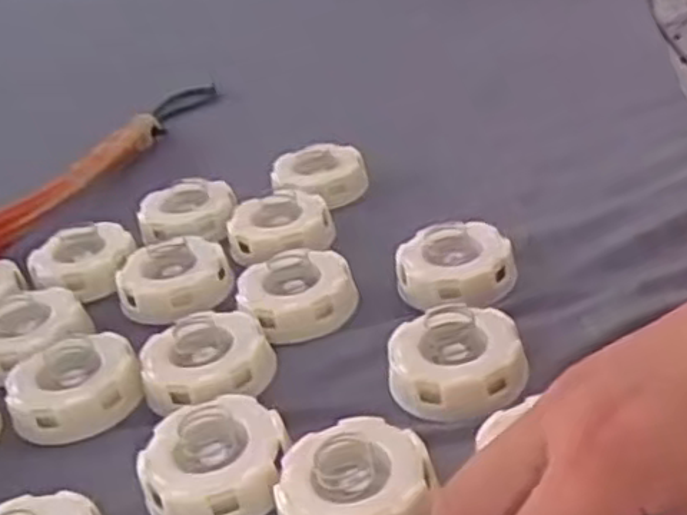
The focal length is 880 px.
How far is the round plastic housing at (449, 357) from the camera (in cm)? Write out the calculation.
Edges: (388, 365), (529, 365)
Actual size ≈ 6.5 cm
Apparent size = 529 - 388 = 141 px
Distance = focal length · actual size / apparent size = 880 · 6.5 / 141 = 40.6 cm
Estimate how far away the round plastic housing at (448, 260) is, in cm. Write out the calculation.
Edges: (395, 266), (516, 266)
Actual size ≈ 6.6 cm
Apparent size = 516 - 395 = 121 px
Distance = focal length · actual size / apparent size = 880 · 6.6 / 121 = 48.0 cm
